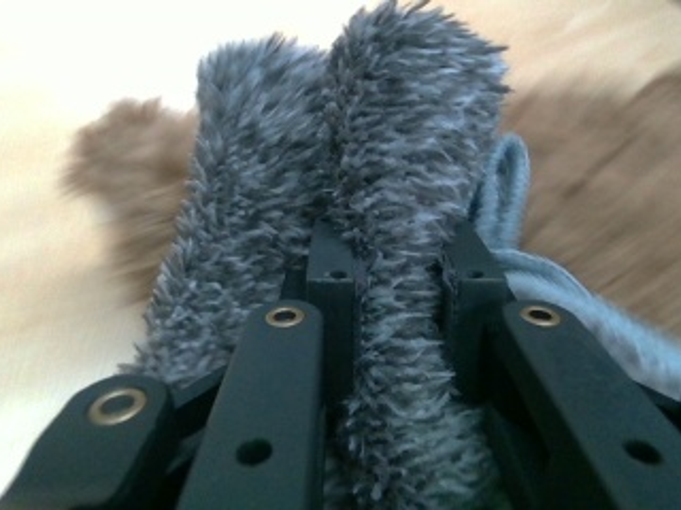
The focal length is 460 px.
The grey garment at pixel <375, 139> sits 96mm from the camera.
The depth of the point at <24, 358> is 162mm.
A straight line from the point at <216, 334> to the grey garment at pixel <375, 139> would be 54mm long.
